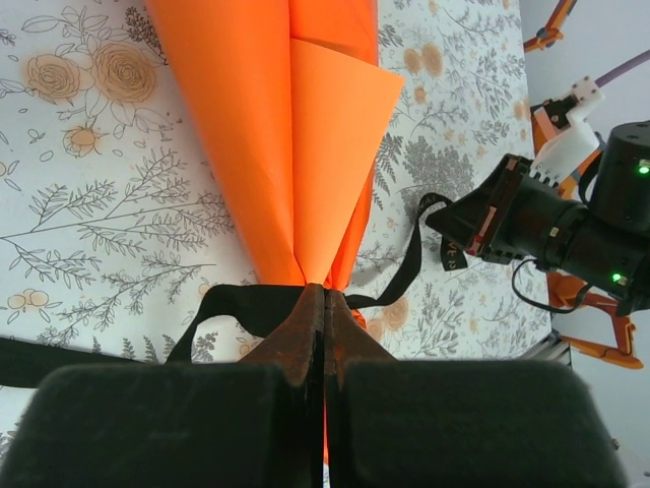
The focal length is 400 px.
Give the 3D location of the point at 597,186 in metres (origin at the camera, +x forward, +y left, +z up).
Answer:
(0.286, -0.201, 0.042)

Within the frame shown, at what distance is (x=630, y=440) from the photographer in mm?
674

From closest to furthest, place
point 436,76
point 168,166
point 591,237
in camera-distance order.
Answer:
point 168,166 → point 591,237 → point 436,76

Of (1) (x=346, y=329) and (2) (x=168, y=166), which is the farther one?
(2) (x=168, y=166)

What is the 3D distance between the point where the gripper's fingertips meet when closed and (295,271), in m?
0.127

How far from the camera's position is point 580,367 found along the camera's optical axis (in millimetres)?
717

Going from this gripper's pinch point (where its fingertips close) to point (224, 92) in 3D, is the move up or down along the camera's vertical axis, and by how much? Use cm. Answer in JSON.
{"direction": "up", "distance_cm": 10.5}

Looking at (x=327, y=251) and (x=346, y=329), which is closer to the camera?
(x=346, y=329)

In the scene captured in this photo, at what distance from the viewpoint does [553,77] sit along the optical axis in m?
0.677

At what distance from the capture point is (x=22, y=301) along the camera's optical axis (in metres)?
0.229

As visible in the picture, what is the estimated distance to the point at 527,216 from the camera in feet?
1.134

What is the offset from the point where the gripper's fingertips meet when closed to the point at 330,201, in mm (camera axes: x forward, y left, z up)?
(122, -5, 48)

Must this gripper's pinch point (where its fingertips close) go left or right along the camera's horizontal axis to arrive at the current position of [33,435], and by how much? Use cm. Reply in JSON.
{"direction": "left", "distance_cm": 2.3}

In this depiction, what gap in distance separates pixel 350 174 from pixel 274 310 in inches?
4.39

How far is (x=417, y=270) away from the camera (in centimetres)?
44.9

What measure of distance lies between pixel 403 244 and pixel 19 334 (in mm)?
344

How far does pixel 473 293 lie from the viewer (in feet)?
1.725

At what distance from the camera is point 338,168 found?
10.50 inches

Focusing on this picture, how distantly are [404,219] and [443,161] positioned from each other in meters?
0.106

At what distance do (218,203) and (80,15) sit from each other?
0.481 feet

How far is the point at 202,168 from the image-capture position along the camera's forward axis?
29.8 cm

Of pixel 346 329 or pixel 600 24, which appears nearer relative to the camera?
pixel 346 329

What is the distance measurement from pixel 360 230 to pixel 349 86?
4.48 inches

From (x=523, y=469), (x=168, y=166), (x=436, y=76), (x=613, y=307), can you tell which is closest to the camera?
(x=523, y=469)

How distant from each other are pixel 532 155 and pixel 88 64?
0.633 m

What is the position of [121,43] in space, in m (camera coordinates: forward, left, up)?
(0.264, 0.134, 0.135)

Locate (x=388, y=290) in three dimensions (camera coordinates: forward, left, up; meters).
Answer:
(0.412, -0.070, -0.047)
